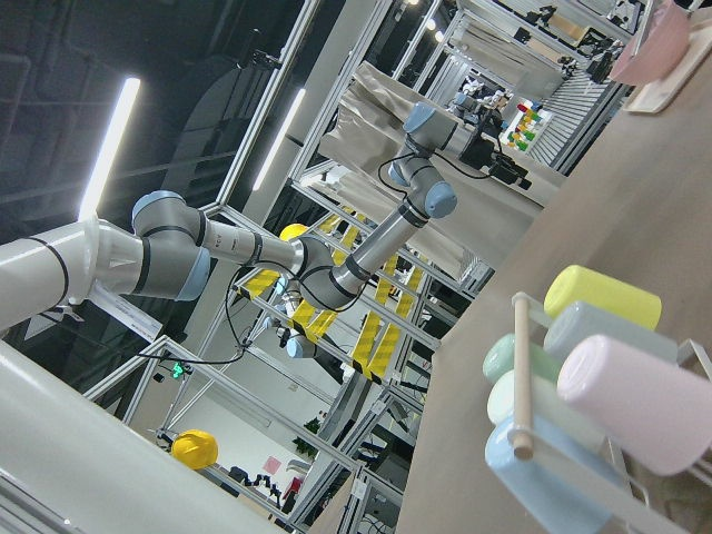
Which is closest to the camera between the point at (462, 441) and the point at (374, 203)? The point at (462, 441)
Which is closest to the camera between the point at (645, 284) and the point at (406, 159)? The point at (645, 284)
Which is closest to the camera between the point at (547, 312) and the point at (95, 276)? The point at (547, 312)
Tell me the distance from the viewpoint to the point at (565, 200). 137.0 centimeters
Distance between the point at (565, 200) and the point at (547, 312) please 96.8 centimeters
